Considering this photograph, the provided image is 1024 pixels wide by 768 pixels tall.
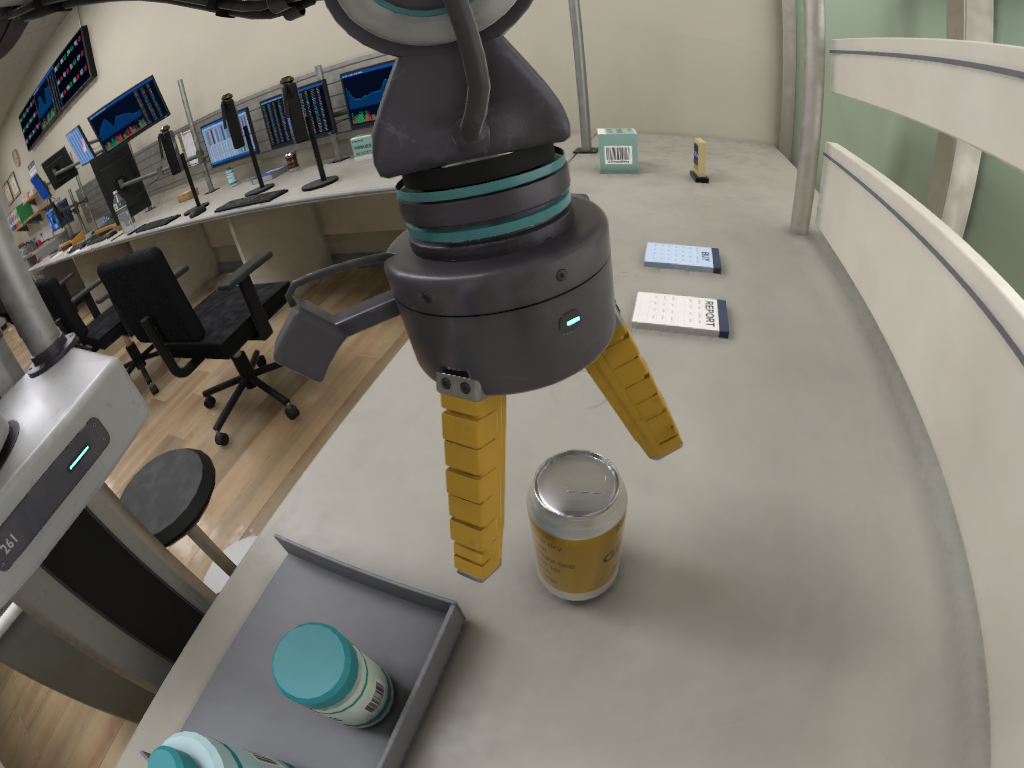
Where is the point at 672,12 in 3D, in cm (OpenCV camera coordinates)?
(66.6, -154.3, 141.5)

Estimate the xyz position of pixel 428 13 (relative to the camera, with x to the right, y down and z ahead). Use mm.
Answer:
(-22, -98, 94)

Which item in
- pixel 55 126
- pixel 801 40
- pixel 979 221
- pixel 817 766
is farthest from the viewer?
pixel 55 126

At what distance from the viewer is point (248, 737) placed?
0.249m

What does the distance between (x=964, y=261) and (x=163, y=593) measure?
48.55 inches

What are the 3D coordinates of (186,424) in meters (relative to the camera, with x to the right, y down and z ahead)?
(-1.506, 0.187, 1.781)

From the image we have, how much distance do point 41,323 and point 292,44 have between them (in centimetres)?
251.6

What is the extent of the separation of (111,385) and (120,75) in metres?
4.306

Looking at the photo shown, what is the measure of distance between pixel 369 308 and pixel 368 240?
109.76 inches

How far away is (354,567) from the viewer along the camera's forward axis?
1.128 ft

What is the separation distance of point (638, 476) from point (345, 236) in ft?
9.105

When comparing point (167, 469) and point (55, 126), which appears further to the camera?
point (55, 126)

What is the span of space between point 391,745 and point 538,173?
0.327m

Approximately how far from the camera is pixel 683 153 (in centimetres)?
146.7

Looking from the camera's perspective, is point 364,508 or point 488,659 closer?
point 488,659

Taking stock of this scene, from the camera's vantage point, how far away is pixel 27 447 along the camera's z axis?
0.825 ft

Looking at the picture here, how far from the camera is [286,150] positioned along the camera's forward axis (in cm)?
240.0

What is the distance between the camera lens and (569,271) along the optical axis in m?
0.144

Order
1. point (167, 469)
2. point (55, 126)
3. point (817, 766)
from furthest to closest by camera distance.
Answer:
1. point (55, 126)
2. point (167, 469)
3. point (817, 766)

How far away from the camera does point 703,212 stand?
0.961 metres

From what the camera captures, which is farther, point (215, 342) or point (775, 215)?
point (215, 342)

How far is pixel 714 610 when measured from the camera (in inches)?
12.28

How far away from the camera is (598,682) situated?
28.4 centimetres
